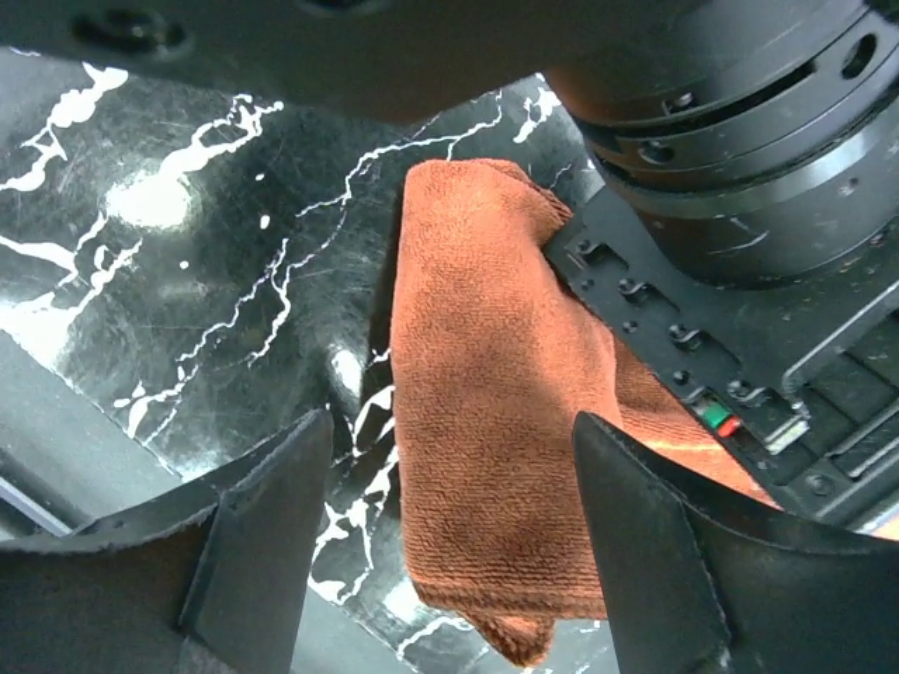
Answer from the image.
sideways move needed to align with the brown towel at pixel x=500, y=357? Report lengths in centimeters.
right: 1.5 cm

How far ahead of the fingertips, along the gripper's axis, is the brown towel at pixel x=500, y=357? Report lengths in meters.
approximately 0.018 m

